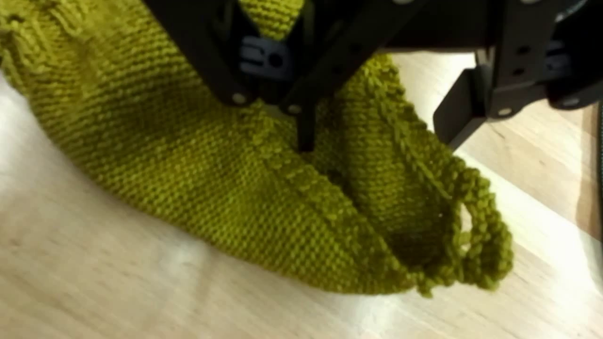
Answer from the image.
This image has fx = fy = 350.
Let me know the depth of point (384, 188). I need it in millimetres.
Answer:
153 mm
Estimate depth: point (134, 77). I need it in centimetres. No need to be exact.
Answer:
14 cm
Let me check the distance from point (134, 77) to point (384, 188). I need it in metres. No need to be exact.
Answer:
0.11 m
